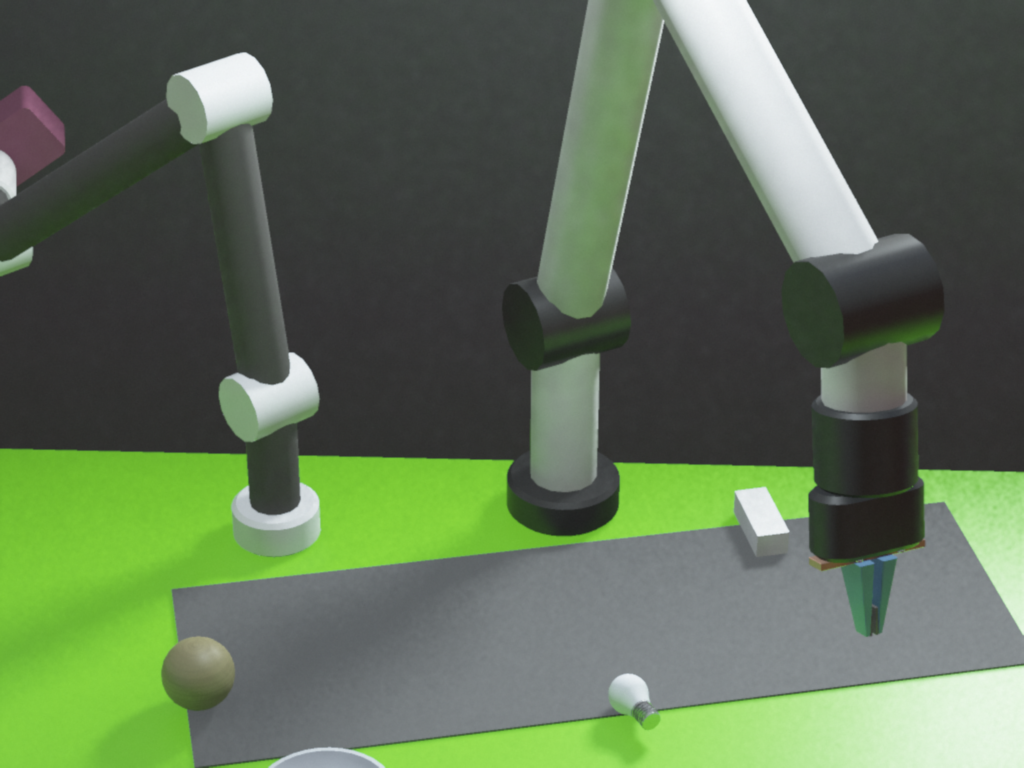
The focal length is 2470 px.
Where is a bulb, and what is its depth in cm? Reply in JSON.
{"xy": [633, 700], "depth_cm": 188.8}
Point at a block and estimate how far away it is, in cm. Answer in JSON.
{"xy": [761, 522], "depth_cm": 208.7}
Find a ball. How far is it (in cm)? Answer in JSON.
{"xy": [197, 673], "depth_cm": 187.8}
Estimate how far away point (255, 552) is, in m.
2.081
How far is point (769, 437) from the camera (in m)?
2.510
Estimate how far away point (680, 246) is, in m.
2.395
